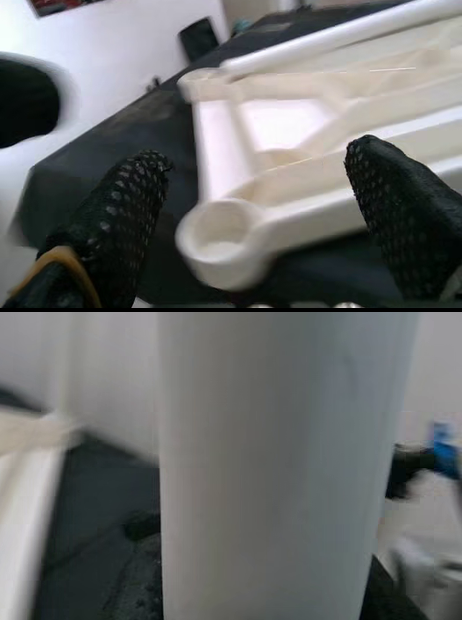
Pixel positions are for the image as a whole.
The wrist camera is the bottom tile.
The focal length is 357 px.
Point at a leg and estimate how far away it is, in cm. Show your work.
Position in the image: (270, 501)
Edge pixels: (161, 510), (380, 510)
Size in pixels = 380 - 161 = 219 px
Actual size ≈ 4.0 cm
Depth = focal length · actual size / size in pixels = 357 · 4.0 / 219 = 6.5 cm
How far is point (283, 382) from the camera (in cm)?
5.4
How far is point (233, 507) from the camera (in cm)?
6.0
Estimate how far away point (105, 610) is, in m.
0.065
